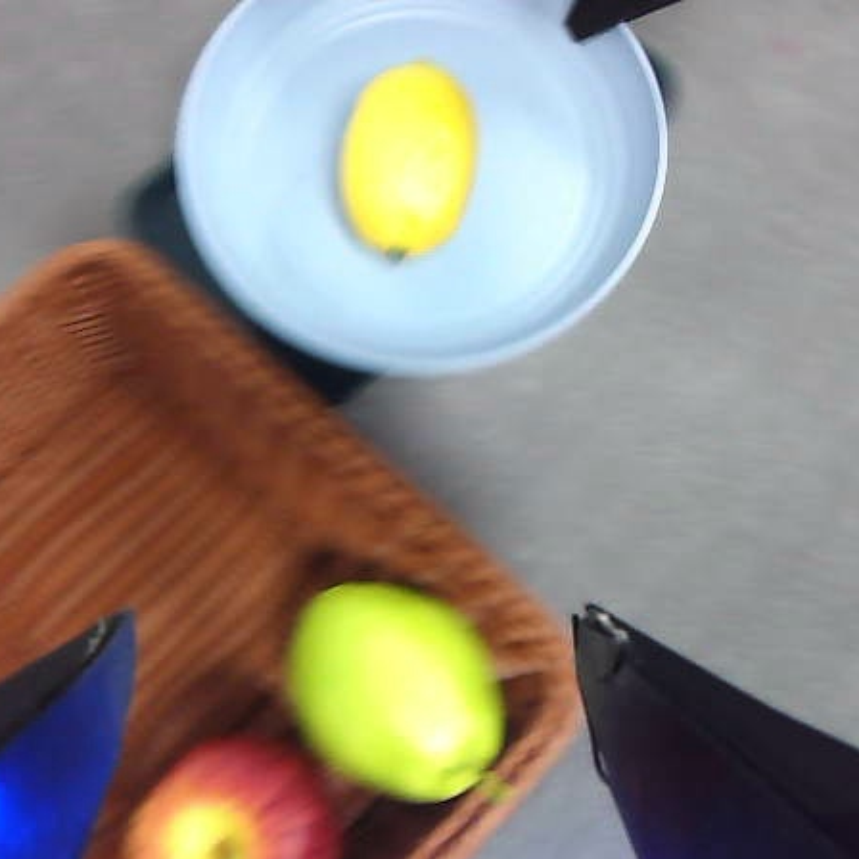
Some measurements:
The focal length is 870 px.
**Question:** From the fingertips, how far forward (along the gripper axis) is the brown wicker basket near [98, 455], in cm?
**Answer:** 27.7

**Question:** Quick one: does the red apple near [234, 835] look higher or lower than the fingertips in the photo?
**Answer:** lower

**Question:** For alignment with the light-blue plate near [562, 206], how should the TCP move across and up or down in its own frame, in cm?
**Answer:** right 10.1 and up 3.9

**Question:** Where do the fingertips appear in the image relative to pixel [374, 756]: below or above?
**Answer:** above

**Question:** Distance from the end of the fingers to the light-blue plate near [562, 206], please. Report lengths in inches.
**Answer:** 13.8

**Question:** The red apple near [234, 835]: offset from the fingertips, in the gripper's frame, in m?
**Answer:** left 0.042, down 0.152 and forward 0.119

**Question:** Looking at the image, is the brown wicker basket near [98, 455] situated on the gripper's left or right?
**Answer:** left

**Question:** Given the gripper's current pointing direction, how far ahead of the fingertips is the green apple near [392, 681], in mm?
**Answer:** 141

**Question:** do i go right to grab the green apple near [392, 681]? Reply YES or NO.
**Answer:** YES

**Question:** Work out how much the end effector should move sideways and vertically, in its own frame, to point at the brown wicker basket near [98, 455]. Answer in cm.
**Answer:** left 12.4 and down 7.2

